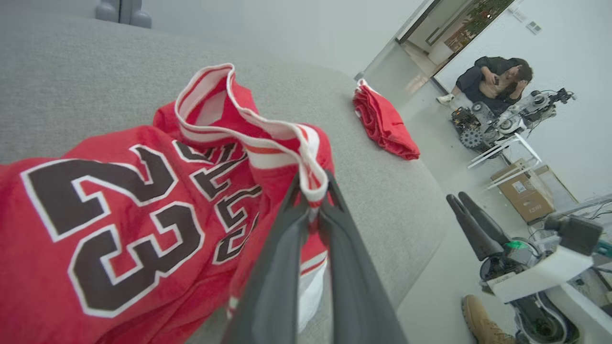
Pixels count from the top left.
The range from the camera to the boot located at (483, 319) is 85.9 centimetres.
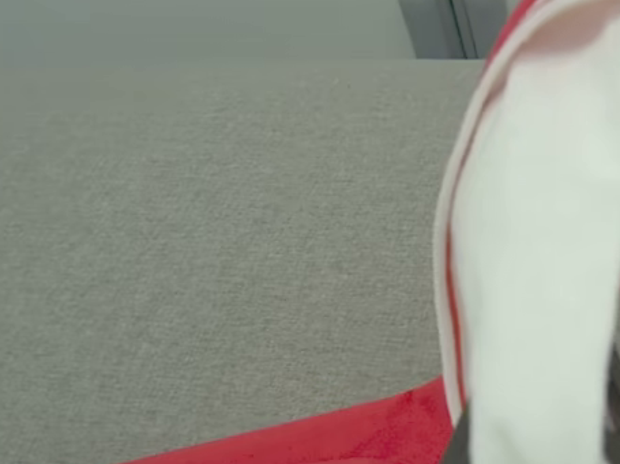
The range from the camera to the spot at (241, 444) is 28.5 centimetres.
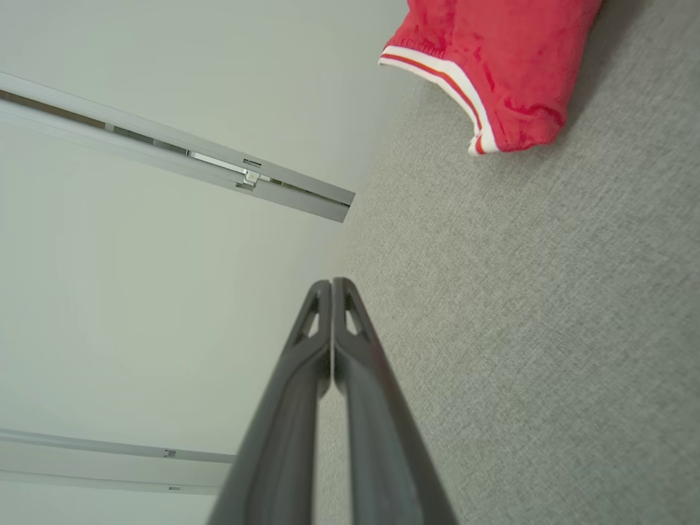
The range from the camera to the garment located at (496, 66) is 19.2 centimetres.
